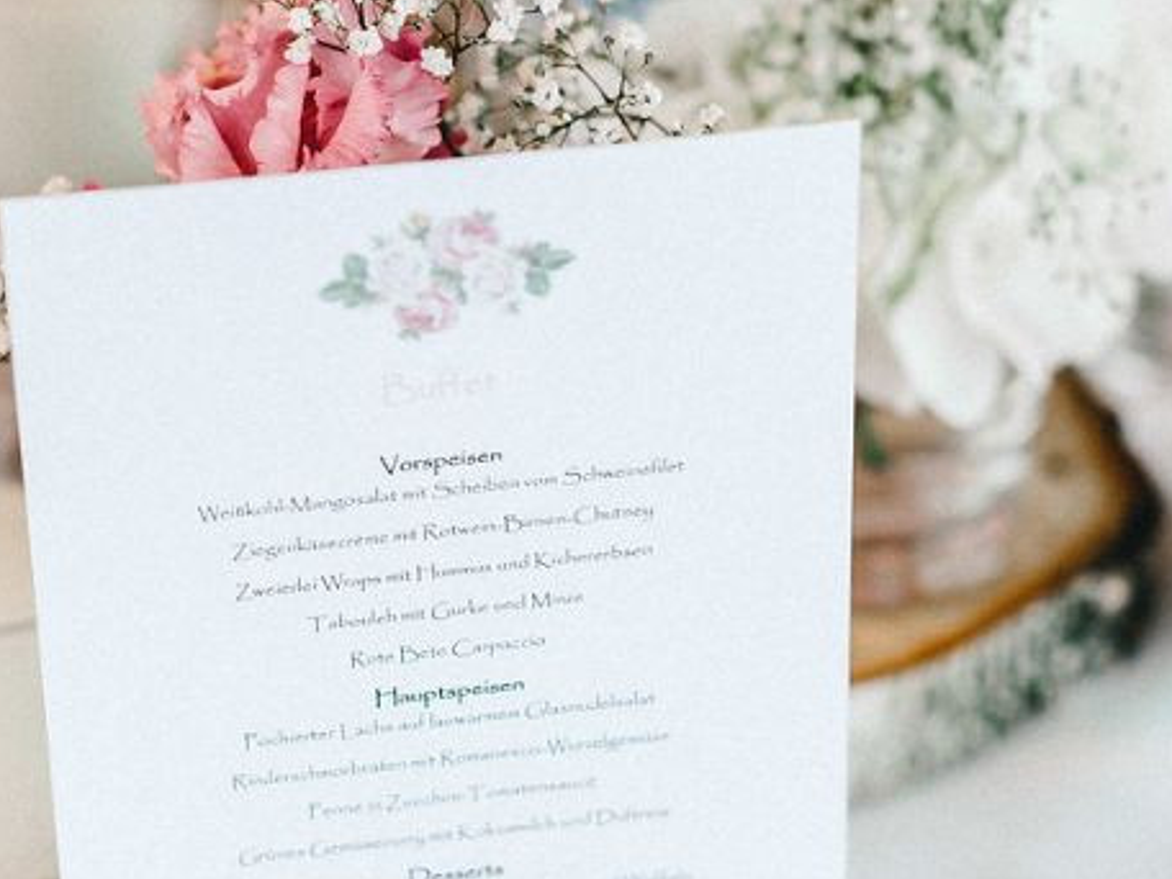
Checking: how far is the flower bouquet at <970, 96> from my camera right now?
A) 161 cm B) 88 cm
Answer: B)
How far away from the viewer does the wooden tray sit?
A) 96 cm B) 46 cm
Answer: A)
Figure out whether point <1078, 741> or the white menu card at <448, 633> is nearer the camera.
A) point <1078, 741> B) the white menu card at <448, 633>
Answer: B)
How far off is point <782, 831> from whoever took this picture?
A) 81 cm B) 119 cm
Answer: A)
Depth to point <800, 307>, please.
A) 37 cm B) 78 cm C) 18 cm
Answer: B)
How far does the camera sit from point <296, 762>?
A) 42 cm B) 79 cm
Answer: B)
